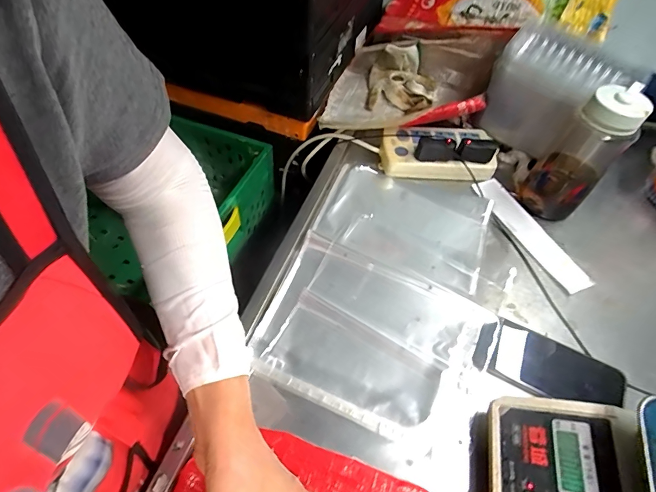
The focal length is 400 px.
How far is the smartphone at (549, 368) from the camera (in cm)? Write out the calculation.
Edges: (478, 337), (623, 402)
True span parallel to the image plane: about 18.7 cm
Span in pixels = sqrt((623 - 478)^2 + (402 - 337)^2) = 159 px
Distance from the camera = focal length * true span / span in pixels = 400 * 18.7 / 159 = 47.0 cm
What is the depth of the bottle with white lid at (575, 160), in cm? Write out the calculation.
Edges: (641, 85), (529, 212)
True span parallel to the image plane: about 23.7 cm
Span in pixels = sqrt((641 - 529)^2 + (212 - 85)^2) = 169 px
Distance from the camera = focal length * true span / span in pixels = 400 * 23.7 / 169 = 56.1 cm
